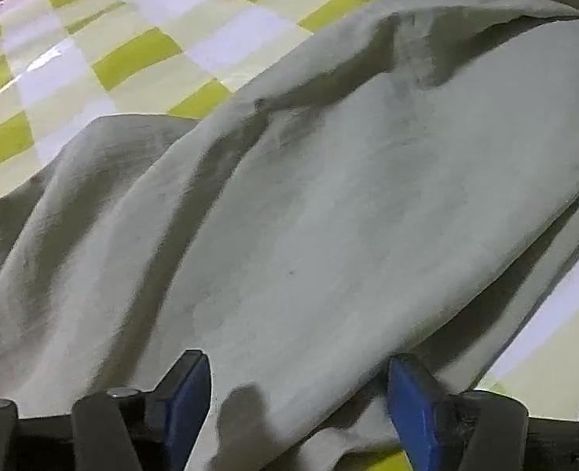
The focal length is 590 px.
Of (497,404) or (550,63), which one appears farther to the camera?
(550,63)

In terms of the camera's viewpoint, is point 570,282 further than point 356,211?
No

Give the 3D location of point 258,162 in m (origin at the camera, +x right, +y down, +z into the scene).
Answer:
(-0.012, -0.029, 0.232)

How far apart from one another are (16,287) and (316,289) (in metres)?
0.119

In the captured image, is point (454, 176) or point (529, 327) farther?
point (454, 176)

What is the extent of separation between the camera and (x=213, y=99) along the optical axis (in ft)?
0.994

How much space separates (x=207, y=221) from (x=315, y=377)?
0.083m

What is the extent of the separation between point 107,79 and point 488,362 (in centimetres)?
29.3

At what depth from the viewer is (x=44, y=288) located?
0.212 meters

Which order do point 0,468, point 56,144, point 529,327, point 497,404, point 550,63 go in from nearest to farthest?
point 0,468
point 497,404
point 529,327
point 550,63
point 56,144

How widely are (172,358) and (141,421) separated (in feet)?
0.289

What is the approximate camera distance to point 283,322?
0.188 m

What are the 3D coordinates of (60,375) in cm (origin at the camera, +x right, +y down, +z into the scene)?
(-7.8, 4.8, 18.7)

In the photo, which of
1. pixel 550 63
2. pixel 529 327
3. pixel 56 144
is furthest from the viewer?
pixel 56 144

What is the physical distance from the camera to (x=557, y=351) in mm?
171

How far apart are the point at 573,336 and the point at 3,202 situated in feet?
0.766

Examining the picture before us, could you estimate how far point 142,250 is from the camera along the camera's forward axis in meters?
0.207

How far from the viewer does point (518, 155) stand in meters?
0.218

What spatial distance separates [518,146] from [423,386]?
5.36 inches

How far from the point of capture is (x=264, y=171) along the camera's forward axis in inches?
9.05

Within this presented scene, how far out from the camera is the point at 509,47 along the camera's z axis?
0.859 feet

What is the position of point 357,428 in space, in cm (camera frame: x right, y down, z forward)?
(1.9, 5.4, 15.6)

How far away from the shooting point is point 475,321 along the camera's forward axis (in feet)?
0.597
